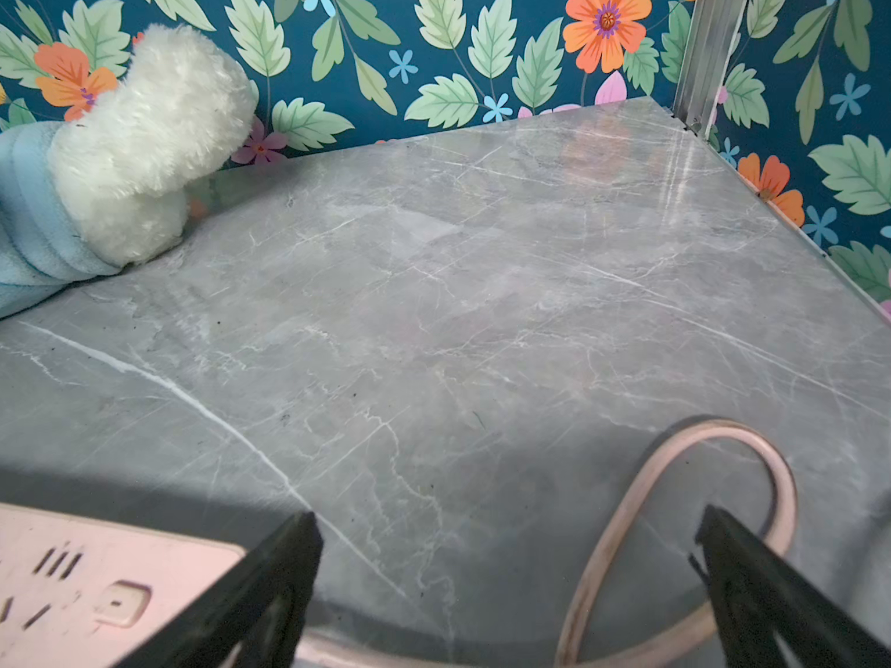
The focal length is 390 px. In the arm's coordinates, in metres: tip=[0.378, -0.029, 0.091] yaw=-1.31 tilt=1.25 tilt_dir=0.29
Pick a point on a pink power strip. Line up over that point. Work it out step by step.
Pink power strip: at (44, 589)
Where the gripper would land: (518, 605)
Offset right in the picture ≈ -0.163 m
Offset up in the picture ≈ -0.001 m
Picture right, in the arm's axes = (cos(yaw), sin(yaw)) = (cos(-1.31), sin(-1.31)) = (0.258, -0.966)
Picture up, in the arm's axes = (-sin(yaw), cos(yaw)) = (0.966, 0.258)
Move = offset right * picture right + offset up * picture up = -0.163 * (0.258, -0.966) + (-0.001) * (0.966, 0.258) = (-0.043, 0.157) m
New position = tip + move = (0.378, -0.029) + (-0.043, 0.157) = (0.335, 0.128) m
Distance to move = sqrt((-0.043)^2 + 0.157^2) = 0.163 m
Lined up to begin with (within 0.02 m)? 0.163 >= 0.02, so no
